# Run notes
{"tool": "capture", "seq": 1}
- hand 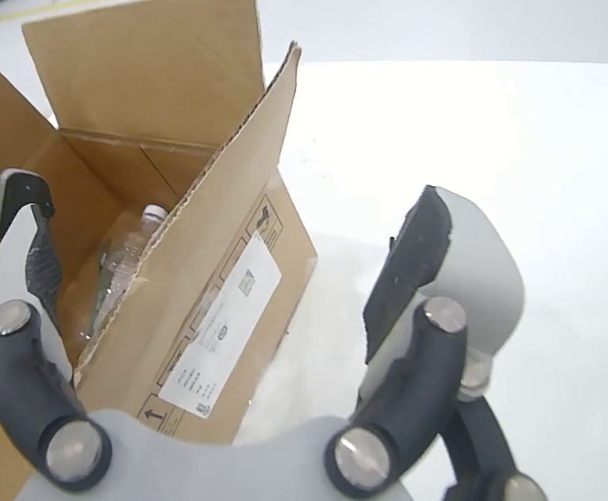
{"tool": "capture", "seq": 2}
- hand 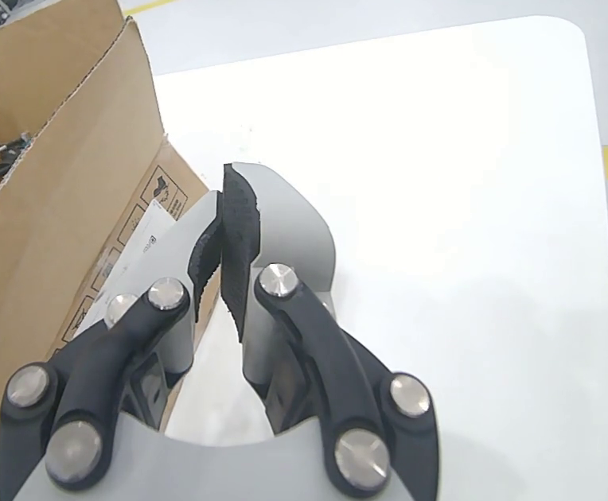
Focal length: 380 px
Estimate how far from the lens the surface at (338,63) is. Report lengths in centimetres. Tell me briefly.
About 50.4 cm from the camera.
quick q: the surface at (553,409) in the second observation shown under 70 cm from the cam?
Yes
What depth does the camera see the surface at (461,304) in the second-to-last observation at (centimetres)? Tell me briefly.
Close to 8.7 cm.
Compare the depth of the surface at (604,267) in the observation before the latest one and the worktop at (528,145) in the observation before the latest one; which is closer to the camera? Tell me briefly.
That's the surface at (604,267) in the observation before the latest one.
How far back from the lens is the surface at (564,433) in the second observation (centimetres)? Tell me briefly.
It's 27.6 cm away.
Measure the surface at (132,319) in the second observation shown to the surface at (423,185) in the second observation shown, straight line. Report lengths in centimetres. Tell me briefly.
About 34.7 cm.
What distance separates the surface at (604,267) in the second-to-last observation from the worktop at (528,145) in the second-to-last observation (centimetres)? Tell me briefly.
Roughly 13.9 cm in a straight line.
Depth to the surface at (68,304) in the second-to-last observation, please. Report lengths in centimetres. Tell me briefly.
Roughly 42.1 cm from the viewpoint.
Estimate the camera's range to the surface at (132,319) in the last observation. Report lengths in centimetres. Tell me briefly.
Its depth is about 7.8 cm.
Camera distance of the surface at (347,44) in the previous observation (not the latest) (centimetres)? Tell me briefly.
It's 155.2 cm away.
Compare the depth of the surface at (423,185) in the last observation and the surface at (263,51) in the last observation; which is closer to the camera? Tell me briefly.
The surface at (423,185) in the last observation is closer.
